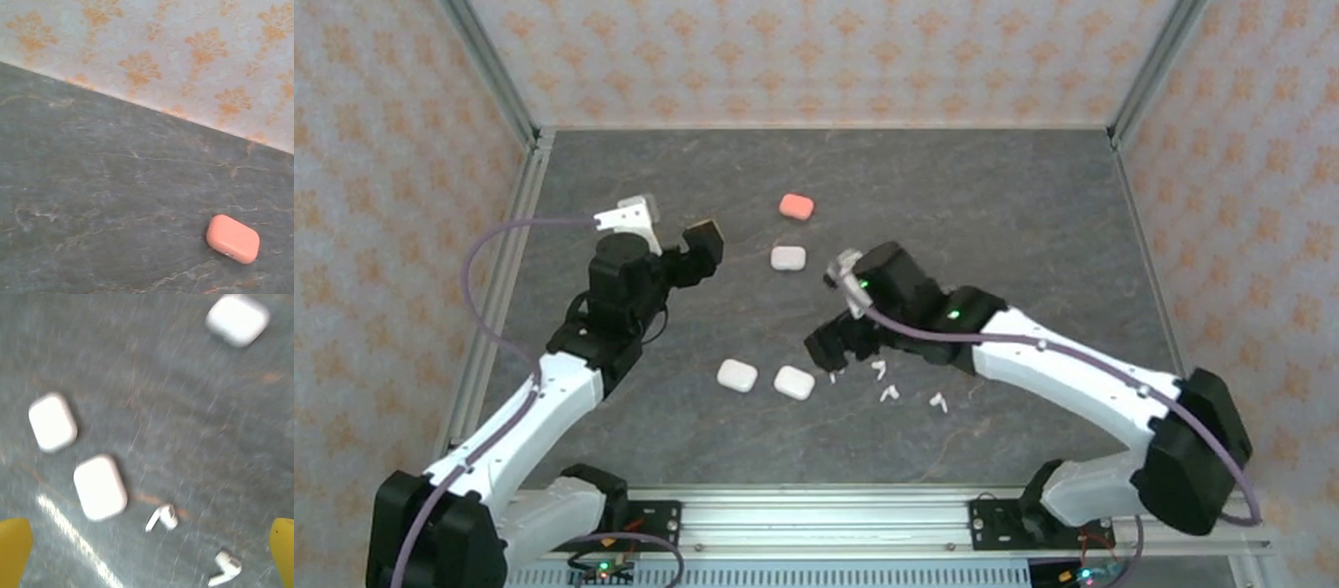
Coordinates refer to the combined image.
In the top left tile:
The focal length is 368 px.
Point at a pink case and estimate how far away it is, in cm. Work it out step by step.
Location: (233, 238)
Edge pixels: (208, 226), (258, 251)
Apparent span = sqrt((258 - 208)^2 + (251 - 226)^2) = 56 px
True span: about 6.0 cm
Distance = focal length * true span / apparent span = 368 * 6.0 / 56 = 39.4 cm
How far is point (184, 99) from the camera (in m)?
0.54
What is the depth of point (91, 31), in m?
0.46
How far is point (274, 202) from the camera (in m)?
0.49
